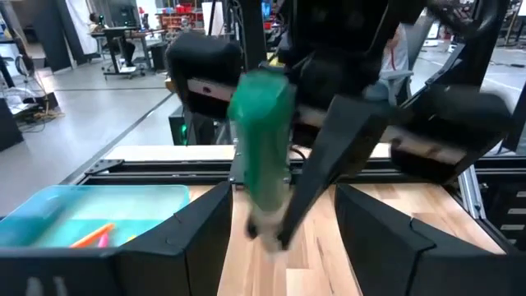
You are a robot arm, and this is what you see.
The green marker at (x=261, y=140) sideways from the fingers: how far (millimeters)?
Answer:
11 millimetres to the left.
